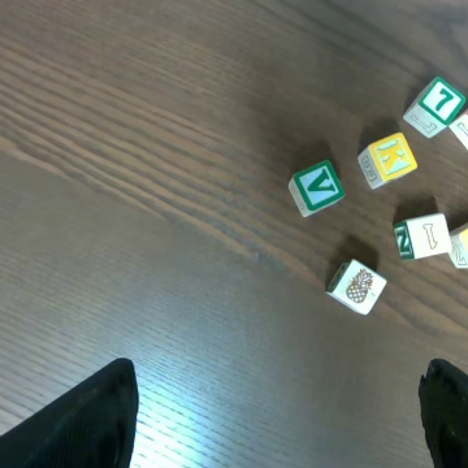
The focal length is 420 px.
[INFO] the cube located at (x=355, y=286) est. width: 3.4 cm
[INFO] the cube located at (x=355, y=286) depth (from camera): 30.4 cm
